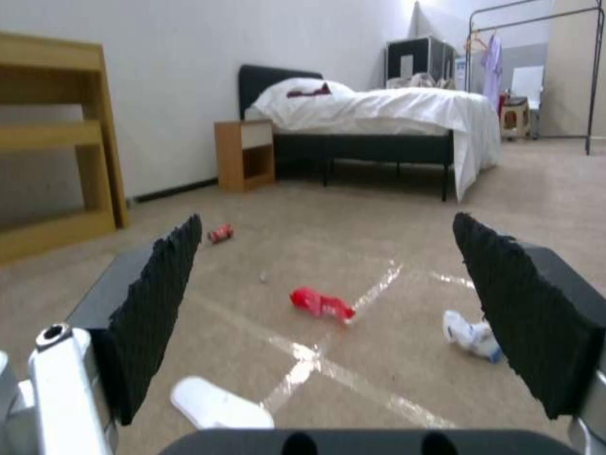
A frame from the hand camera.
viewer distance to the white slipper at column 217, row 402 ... 0.7 m.
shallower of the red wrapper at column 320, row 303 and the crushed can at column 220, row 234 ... The red wrapper.
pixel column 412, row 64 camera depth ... 5.4 m.
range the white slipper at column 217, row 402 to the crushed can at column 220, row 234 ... 1.0 m.
